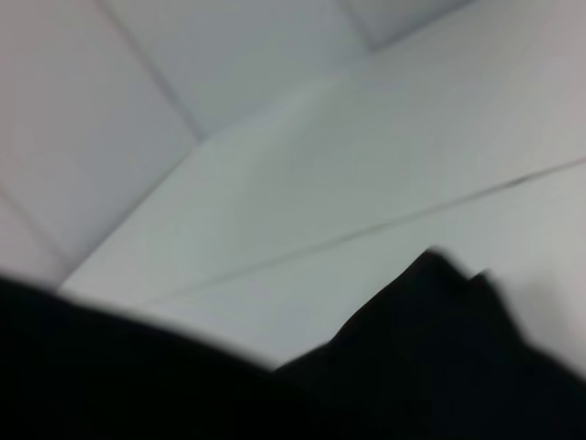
Next: the point at column 29, row 168 or the point at column 236, row 317, which is closer to the camera? point at column 236, row 317
How far does the point at column 438, row 100 lie from the point of view of this shot? Measure in mm. 679
the point at column 252, row 91 or the point at column 29, row 254 nearer to camera point at column 29, row 254
The point at column 116, row 39 closer than 600 millimetres to the lens? No
How far off is the point at column 68, row 212 from whoever took this picture? Measure in mm. 1036
